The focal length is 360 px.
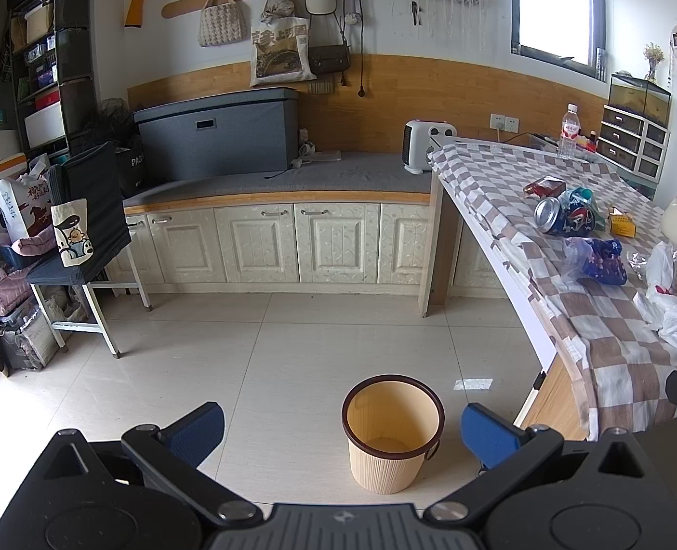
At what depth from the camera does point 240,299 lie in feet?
5.309

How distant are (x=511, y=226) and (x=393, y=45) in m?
1.481

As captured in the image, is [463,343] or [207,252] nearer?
[463,343]

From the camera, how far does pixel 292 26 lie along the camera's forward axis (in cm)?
142.0

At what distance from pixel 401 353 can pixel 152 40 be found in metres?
2.062

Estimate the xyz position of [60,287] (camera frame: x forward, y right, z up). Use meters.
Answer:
(1.372, -1.348, -0.008)

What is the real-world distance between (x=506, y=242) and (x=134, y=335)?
1508 millimetres

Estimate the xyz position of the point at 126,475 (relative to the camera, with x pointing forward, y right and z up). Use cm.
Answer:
(8.0, -6.3, -5.6)

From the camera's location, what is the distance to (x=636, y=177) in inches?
47.10

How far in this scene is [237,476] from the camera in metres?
0.872

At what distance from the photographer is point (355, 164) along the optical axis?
5.180 ft

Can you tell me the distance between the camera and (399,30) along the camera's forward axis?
1.474 meters

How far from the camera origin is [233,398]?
1.125 meters

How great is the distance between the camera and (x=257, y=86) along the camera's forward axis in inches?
64.28

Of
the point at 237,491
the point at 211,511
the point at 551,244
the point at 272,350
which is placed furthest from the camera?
the point at 272,350

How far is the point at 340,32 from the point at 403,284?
128.4cm

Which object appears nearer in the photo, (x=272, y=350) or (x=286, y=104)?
(x=272, y=350)

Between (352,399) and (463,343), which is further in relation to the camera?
(463,343)

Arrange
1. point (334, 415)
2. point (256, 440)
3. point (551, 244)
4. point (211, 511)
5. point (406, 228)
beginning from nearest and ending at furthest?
point (211, 511), point (551, 244), point (256, 440), point (334, 415), point (406, 228)

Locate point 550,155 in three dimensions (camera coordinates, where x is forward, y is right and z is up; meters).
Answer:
(0.980, 0.680, 0.412)

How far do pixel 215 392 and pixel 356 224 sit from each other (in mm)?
834

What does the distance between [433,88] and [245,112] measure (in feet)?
3.046

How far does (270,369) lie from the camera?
123.8 centimetres
